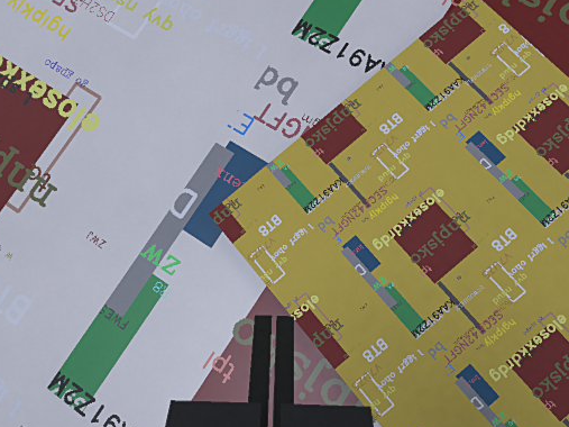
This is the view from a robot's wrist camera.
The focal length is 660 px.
Give me the depth of the spot at pixel column 157, row 184. about 0.314 m
Is the spot at pixel column 300, row 335 less than 0.23 m from the camera? (Y/N) N
Give me the range from the camera to the spot at pixel column 106, row 261. about 0.309 m
